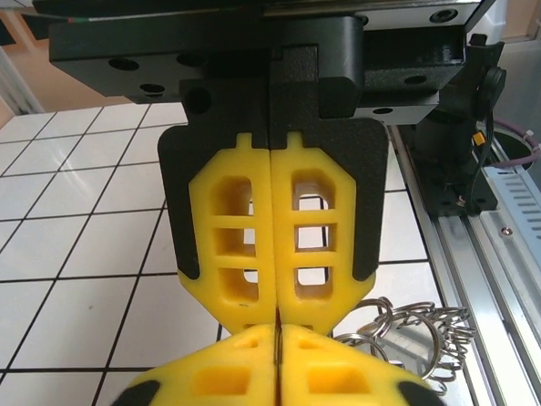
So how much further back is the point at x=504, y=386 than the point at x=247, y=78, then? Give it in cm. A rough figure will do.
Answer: around 18 centimeters
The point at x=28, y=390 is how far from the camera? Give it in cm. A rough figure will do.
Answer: around 31 centimeters
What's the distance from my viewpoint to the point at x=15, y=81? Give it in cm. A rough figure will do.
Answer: around 74 centimeters
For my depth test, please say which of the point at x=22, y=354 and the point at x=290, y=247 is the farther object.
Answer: the point at x=22, y=354
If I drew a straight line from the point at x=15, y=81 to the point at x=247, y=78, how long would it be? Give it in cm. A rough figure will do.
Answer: around 87 centimeters
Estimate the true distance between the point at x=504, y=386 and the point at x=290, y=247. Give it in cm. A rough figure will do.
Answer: around 27 centimeters
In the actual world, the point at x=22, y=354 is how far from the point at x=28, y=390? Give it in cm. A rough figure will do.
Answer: around 4 centimeters
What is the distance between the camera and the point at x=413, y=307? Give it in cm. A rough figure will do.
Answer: around 31 centimeters
